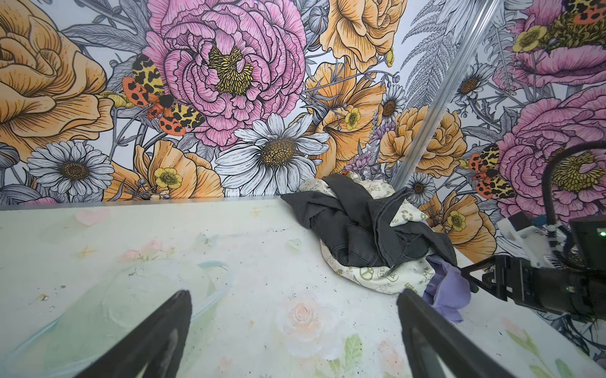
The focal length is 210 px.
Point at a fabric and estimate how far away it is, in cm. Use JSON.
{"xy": [411, 274], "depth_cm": 42.1}
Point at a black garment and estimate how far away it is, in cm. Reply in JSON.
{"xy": [350, 219], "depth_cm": 49.7}
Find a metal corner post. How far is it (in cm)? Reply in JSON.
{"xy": [480, 22], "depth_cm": 65.5}
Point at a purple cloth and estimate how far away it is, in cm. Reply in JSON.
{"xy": [447, 294], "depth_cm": 42.3}
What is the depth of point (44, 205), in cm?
43.2
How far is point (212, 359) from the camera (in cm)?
28.2
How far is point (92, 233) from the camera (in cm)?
39.8
